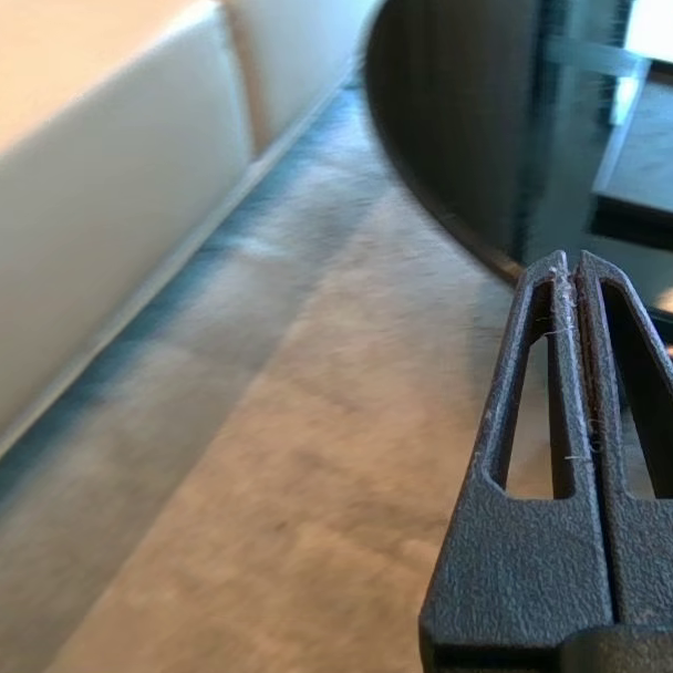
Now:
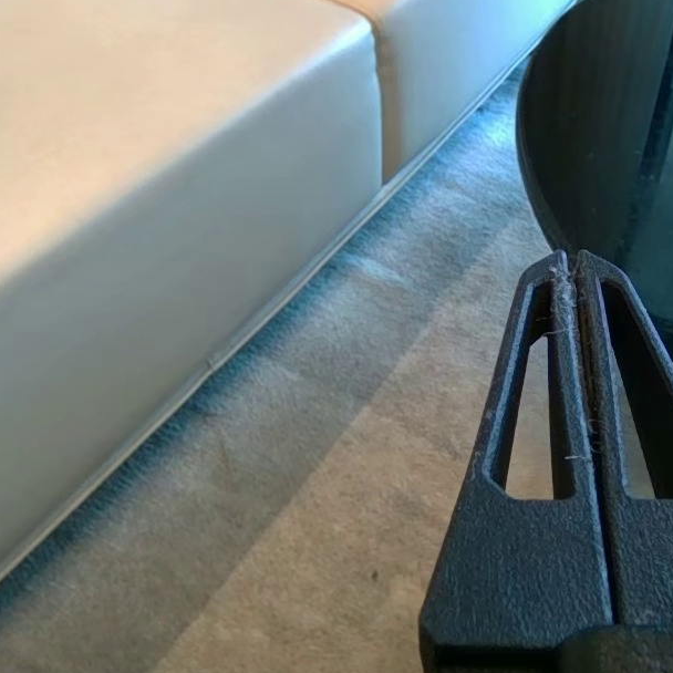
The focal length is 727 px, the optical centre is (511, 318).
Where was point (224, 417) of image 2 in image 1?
[115, 402]
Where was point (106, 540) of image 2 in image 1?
[4, 532]
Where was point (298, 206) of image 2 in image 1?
[164, 182]
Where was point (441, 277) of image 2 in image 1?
[324, 248]
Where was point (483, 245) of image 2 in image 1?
[363, 214]
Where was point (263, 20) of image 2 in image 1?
[105, 1]
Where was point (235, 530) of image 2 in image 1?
[137, 505]
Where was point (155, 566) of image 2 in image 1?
[58, 548]
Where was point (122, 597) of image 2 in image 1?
[26, 581]
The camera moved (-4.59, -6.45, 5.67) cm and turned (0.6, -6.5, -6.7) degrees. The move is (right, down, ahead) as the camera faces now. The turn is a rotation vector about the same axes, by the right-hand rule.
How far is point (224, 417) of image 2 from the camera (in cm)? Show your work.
In image 1: (115, 402)
Lens distortion: small
With the camera's turn undone = (115, 402) rotated by (-0.6, 6.5, 6.7) degrees = (209, 365)
Disparity in y = 365 - 417 = -52 px
Pixels from centre = 365 - 318 = 47 px
Depth = (focal length · move down - pixels from centre · move ahead) / disparity = (727 · (-6.45) - 47 · 5.67) / (-52) = (-4689.15 - 266.49) / (-52) = -4955.64 / (-52) = 95.3 cm
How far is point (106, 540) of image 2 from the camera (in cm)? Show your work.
In image 1: (4, 532)
Lens distortion: small
With the camera's turn undone = (4, 532) rotated by (-0.6, 6.5, 6.7) degrees = (97, 473)
Disparity in y = 473 - 540 = -67 px
Pixels from centre = 473 - 318 = 155 px
Depth = (focal length · move down - pixels from centre · move ahead) / disparity = (727 · (-6.45) - 155 · 5.67) / (-67) = (-4689.15 - 878.85) / (-67) = -5568 / (-67) = 83.1 cm
